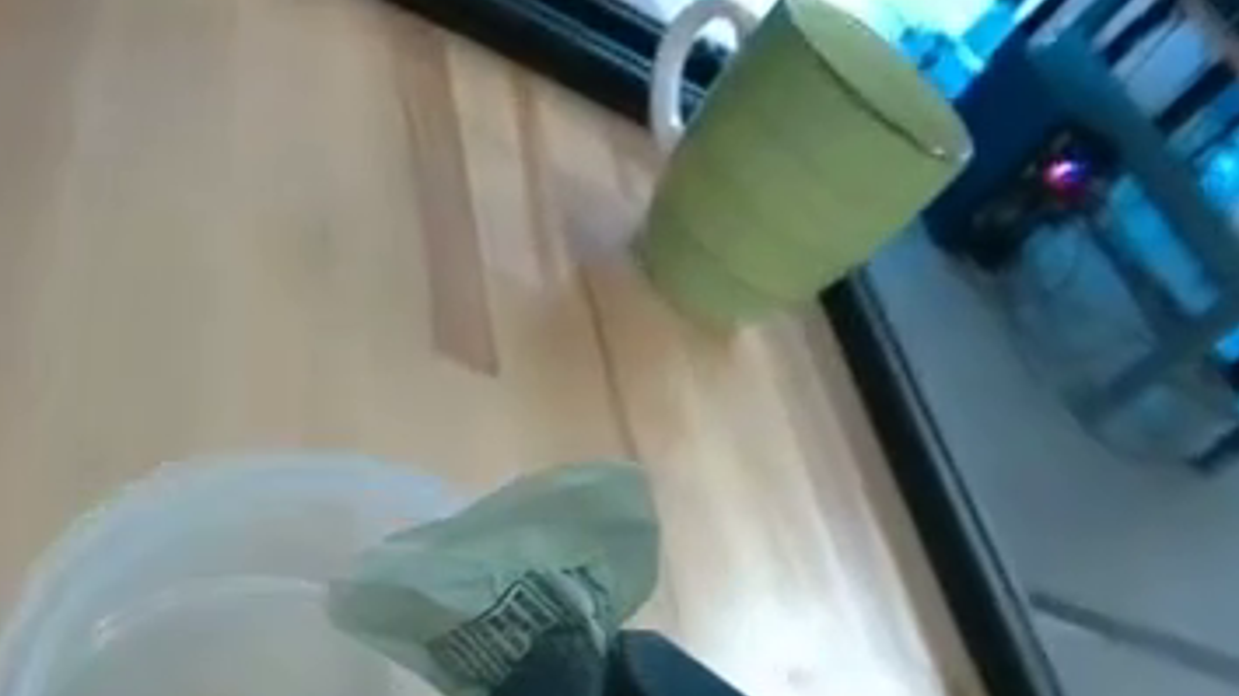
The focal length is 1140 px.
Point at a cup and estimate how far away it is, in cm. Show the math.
Position in the image: (817, 152)
Opposite edges: (646, 265), (876, 35)
Size in pixels = √((876 - 646)² + (265 - 35)²) = 325 px
True size ≈ 11.6 cm
Distance from the camera = focal length · true size / size in pixels = 1140 · 11.6 / 325 = 40.7 cm
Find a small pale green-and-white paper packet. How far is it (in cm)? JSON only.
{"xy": [537, 568], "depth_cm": 12.5}
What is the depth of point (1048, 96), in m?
3.047
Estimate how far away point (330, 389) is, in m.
0.304
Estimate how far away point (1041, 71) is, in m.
3.076
